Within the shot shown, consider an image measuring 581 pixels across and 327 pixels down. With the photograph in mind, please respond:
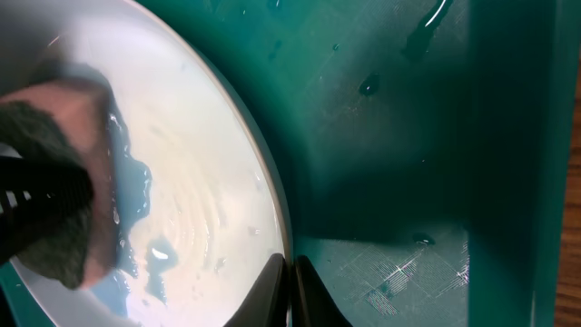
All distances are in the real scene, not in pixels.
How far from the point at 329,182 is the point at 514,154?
52mm

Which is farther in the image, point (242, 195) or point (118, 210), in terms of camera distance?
point (118, 210)

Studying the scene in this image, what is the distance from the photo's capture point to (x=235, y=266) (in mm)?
125

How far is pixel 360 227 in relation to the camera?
3.94 inches

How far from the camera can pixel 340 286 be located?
11.0 centimetres

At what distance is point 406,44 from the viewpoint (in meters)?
0.081

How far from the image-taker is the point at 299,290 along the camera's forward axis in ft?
0.229

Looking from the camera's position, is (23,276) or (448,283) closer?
(448,283)

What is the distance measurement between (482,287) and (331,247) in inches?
1.87

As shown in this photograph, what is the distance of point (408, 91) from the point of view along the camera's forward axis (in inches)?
3.29

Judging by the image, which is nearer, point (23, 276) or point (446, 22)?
point (446, 22)

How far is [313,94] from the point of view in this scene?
95 millimetres

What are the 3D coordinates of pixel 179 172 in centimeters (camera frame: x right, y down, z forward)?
(-4.6, 0.4, 12.4)

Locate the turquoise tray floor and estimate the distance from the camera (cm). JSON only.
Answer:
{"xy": [399, 109], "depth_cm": 8.6}

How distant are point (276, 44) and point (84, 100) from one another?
9.0cm

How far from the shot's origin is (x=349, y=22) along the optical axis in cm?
8.5

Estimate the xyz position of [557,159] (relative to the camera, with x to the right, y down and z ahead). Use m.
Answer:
(0.069, -0.001, 0.075)

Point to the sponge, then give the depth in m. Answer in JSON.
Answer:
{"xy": [55, 227], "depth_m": 0.131}

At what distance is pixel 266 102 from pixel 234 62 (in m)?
0.018

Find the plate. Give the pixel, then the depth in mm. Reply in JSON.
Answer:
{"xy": [200, 191], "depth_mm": 122}
